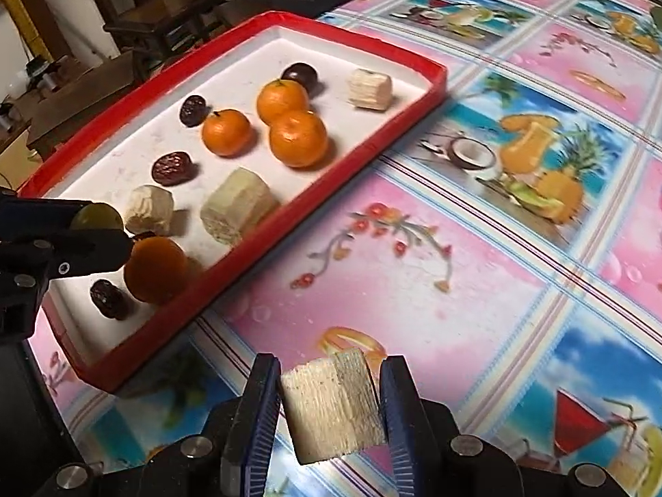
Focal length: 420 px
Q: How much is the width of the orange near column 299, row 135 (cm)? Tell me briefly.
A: Something like 3.7 cm.
